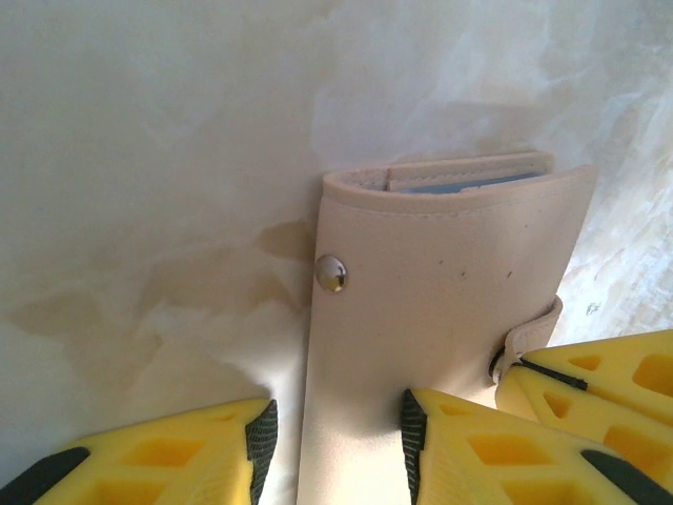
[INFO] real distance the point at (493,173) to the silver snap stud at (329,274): 5.1 centimeters
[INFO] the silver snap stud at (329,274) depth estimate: 7.3 centimeters
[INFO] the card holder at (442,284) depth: 7.7 centimeters
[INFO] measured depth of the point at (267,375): 8.6 centimeters
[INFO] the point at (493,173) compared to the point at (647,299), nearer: the point at (493,173)
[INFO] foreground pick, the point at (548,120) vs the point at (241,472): the point at (241,472)
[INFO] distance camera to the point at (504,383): 9.9 centimeters
